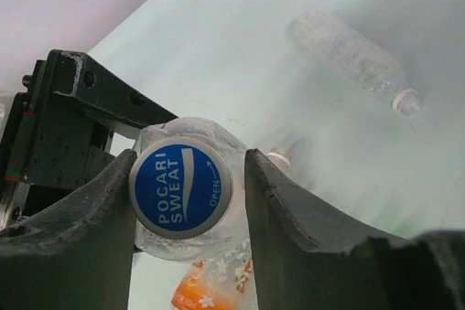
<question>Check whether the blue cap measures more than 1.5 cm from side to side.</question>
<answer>yes</answer>
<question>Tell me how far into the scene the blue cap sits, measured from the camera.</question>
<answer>The depth is 11.4 cm.</answer>
